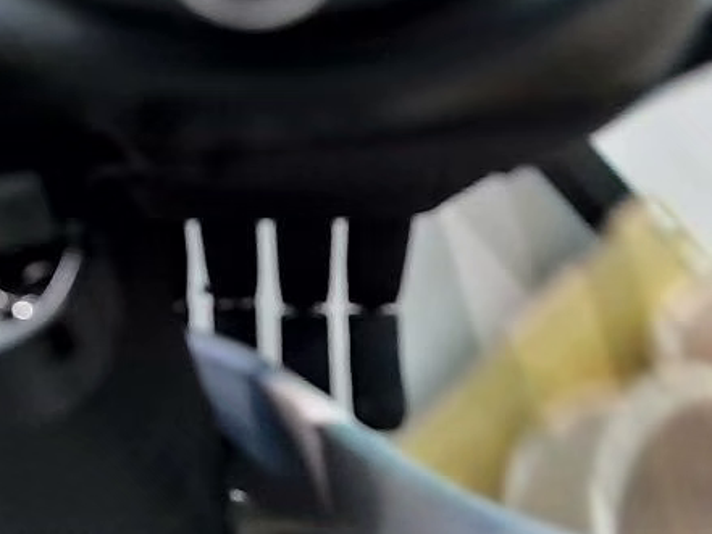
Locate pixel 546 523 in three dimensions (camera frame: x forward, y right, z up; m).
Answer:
(0.195, 0.075, -0.102)

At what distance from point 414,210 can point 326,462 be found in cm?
4.6

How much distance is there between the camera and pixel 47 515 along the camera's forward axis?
0.194 feet

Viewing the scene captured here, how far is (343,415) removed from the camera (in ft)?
0.276

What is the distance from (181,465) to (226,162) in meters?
0.046

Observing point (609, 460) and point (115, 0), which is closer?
point (115, 0)

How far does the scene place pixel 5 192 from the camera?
1.99 inches

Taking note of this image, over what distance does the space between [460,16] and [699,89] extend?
349 mm

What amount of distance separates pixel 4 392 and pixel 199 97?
3.9 centimetres

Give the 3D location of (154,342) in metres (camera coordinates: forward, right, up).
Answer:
(0.064, -0.028, -0.010)

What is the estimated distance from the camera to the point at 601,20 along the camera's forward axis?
0.172ft

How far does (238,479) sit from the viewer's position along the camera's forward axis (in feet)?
0.307

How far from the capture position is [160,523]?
0.068 meters

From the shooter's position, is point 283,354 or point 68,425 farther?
point 283,354

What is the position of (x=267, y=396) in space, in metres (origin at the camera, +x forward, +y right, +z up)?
(0.088, -0.017, -0.024)

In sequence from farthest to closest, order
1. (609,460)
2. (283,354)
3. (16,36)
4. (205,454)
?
(609,460) > (283,354) > (205,454) > (16,36)

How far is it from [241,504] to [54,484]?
0.044 metres

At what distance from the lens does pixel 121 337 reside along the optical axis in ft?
0.192

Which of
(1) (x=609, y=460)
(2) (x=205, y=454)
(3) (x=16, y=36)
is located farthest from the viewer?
(1) (x=609, y=460)

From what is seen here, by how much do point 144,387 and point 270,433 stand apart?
34 millimetres

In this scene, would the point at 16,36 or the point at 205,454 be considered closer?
the point at 16,36

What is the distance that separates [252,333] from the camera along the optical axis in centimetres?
12.4

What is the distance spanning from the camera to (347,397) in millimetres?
119
